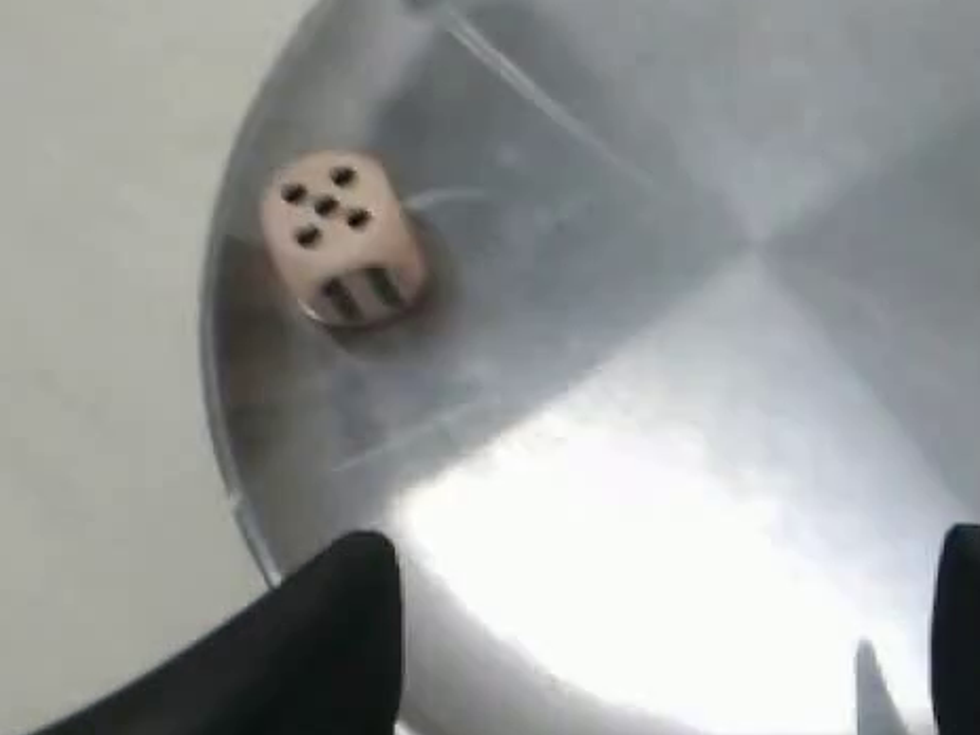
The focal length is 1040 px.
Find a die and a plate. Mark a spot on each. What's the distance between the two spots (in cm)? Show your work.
Die: pixel (343, 237), depth ≈ 23.2 cm
Plate: pixel (805, 214), depth ≈ 24.7 cm
Offset in the image plane ≈ 10.6 cm
Depth offset = 24.7 − 23.2 = 1.5 cm
Distance = √(offset in the image plane² + depth offset²) = √(10.6² + 1.5²) = 10.7 cm
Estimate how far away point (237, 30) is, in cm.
30.0
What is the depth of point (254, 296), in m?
0.26
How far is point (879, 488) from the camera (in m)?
0.22
